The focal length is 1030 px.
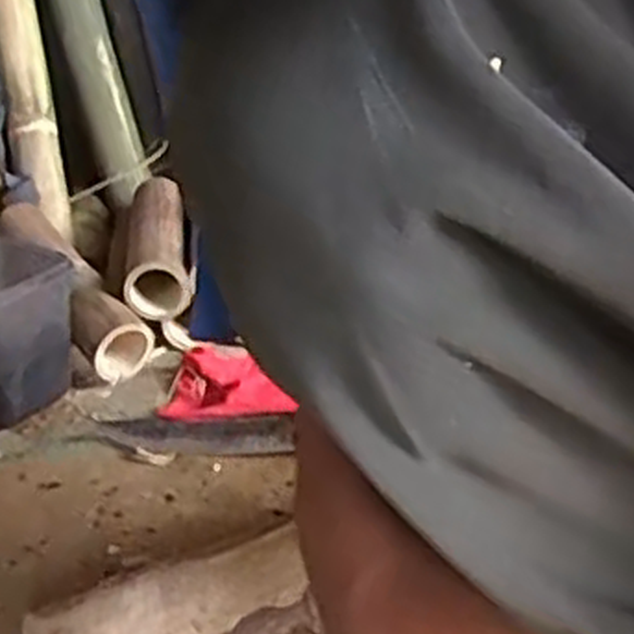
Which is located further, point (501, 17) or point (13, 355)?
point (13, 355)

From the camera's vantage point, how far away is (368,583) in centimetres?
31.0

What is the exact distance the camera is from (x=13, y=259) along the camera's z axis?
0.882m

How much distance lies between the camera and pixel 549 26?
0.582 ft

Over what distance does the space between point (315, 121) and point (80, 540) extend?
1.858ft

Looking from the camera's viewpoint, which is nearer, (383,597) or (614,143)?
(614,143)

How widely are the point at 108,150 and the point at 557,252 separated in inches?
40.94

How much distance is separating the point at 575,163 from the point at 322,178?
1.68 inches

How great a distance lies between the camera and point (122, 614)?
21.45 inches

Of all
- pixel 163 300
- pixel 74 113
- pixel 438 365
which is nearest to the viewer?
pixel 438 365

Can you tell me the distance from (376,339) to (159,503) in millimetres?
574

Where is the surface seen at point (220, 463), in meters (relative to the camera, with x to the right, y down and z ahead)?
(-0.072, 0.109, 0.773)

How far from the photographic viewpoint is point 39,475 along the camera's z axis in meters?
0.762

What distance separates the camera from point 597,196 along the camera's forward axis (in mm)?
175

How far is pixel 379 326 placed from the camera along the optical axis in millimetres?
192

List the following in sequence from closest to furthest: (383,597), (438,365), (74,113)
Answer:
(438,365), (383,597), (74,113)

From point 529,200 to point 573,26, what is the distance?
0.031m

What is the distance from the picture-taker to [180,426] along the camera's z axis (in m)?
0.802

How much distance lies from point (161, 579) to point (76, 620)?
53 millimetres

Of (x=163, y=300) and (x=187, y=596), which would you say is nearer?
(x=187, y=596)

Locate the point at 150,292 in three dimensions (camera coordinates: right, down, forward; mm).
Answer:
(-146, -21, 897)

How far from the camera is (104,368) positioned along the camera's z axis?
2.870 ft

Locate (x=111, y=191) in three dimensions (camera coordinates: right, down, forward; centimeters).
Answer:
(-23.6, -14.4, 116.6)
